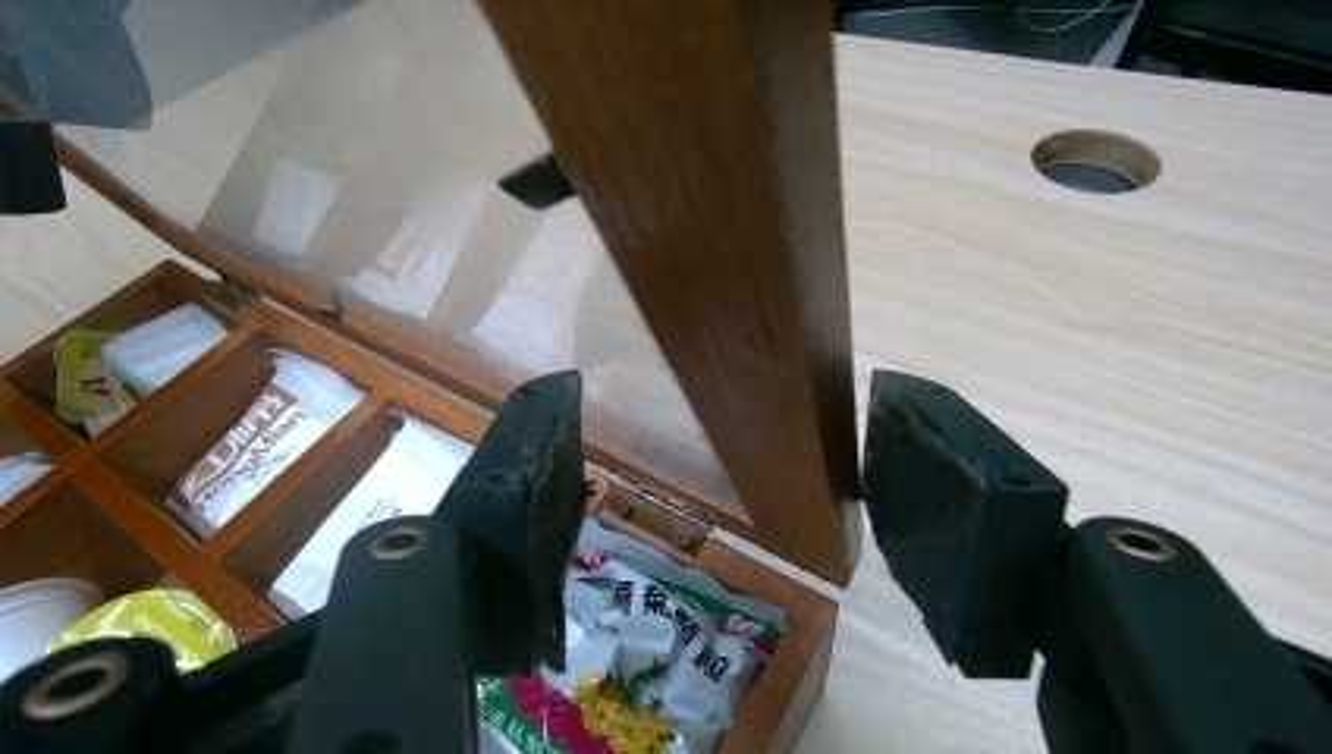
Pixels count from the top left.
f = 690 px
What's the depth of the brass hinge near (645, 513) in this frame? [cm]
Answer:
15 cm
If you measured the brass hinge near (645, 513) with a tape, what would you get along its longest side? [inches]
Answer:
1 in
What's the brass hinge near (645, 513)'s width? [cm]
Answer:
1 cm
